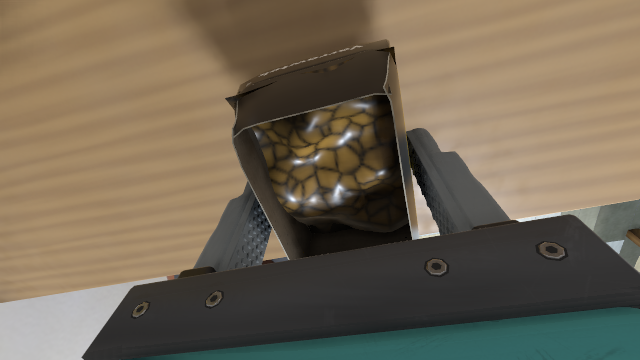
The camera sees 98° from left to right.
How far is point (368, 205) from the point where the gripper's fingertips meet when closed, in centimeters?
3.1

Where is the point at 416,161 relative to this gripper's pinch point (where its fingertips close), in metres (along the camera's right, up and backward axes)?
(0.031, -0.001, 0.032)

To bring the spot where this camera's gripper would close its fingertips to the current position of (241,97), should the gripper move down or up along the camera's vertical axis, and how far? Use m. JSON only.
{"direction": "up", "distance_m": 0.024}

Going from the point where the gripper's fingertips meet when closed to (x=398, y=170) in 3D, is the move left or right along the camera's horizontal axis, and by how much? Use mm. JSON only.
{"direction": "right", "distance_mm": 29}

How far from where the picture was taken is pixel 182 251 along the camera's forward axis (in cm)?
28.1

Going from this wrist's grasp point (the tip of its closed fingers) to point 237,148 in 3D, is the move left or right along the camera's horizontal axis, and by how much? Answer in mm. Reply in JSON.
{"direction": "left", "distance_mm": 40}

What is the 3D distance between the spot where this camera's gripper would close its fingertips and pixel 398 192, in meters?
0.038

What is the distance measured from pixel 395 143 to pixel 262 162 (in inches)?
2.57

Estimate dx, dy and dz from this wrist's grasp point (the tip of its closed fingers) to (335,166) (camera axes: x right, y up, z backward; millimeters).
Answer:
(-2, -2, 8)

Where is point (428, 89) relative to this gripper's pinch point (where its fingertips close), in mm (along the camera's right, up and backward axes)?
(61, 51, -31)

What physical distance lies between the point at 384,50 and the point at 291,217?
102 millimetres

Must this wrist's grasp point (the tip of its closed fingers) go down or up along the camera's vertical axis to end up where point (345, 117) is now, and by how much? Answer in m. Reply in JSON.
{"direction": "up", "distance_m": 0.019}

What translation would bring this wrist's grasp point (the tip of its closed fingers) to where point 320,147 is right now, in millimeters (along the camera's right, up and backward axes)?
(-10, 7, 13)

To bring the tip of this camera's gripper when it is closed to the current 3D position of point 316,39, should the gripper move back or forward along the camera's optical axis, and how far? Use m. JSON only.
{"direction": "forward", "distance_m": 0.019}

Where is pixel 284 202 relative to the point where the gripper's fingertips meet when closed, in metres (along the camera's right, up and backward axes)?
(-0.029, -0.021, 0.005)

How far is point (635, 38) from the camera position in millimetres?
161

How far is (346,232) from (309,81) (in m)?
0.112

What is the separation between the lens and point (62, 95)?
0.199 metres

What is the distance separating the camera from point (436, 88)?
18.2 centimetres

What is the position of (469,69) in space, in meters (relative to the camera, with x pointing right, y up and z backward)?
(0.094, 0.070, -0.175)
